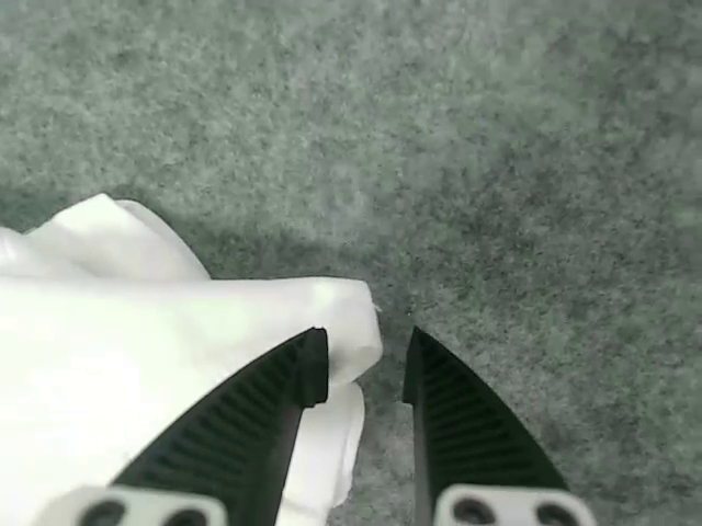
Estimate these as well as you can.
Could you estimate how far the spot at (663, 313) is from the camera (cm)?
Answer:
15.1 centimeters
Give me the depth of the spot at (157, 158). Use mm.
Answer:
144 millimeters
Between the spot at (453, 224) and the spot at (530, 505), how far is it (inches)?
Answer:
3.4 inches
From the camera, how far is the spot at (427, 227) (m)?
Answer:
0.147 meters
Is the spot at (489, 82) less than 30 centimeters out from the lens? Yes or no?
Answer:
yes
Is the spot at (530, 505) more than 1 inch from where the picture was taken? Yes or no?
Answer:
yes
